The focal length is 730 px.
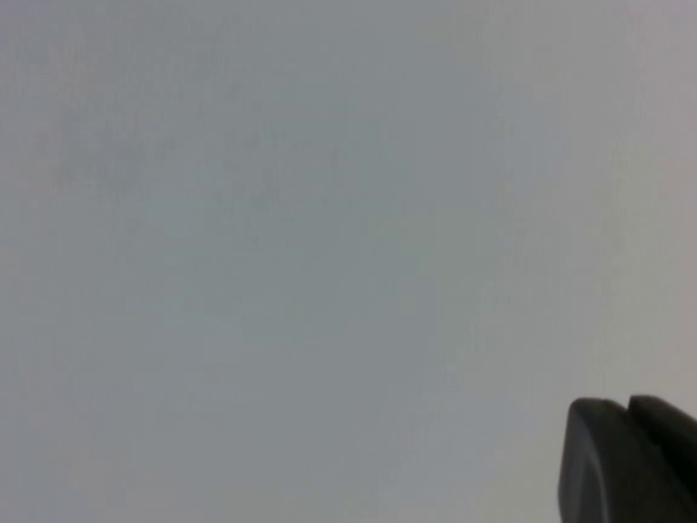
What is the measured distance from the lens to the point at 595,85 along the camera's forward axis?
1.818 feet

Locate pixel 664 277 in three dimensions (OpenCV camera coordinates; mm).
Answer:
(243, 13, 571)

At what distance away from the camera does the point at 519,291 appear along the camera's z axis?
567 mm

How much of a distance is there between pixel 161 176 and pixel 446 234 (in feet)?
0.72

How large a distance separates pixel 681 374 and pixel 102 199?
46.6 cm

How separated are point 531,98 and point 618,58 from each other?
0.07 meters

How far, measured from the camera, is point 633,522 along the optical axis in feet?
0.25

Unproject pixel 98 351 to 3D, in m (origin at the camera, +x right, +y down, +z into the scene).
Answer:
(-0.191, 0.069, 0.558)

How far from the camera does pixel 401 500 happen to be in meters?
0.58

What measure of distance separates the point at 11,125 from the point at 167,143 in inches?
4.64

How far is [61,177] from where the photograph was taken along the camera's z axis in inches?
21.74

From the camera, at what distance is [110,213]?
0.55 meters

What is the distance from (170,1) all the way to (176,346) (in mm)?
260

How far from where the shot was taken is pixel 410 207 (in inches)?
22.01

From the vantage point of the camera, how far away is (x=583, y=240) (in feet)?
1.86

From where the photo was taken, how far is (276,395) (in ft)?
1.85

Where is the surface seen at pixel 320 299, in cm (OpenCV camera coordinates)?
(-2.1, 2.9, 56.1)

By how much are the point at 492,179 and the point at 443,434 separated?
20.1cm
